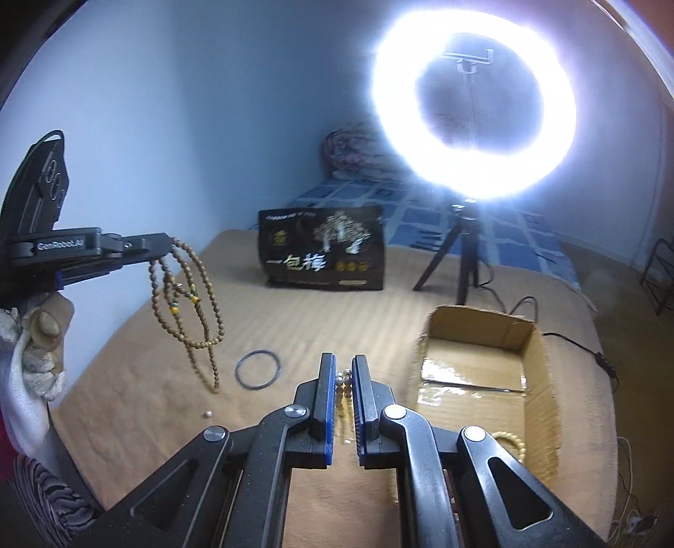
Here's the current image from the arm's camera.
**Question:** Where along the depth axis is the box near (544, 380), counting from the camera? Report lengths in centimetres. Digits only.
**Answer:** 23.6

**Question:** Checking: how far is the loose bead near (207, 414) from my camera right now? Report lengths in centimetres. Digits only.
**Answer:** 30.1

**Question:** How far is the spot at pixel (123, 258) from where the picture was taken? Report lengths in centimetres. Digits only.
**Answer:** 14.7

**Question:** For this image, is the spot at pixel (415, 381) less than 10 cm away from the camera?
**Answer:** No

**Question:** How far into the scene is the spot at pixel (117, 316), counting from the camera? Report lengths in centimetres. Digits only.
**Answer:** 45.5

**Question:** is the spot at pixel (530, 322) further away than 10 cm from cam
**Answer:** Yes

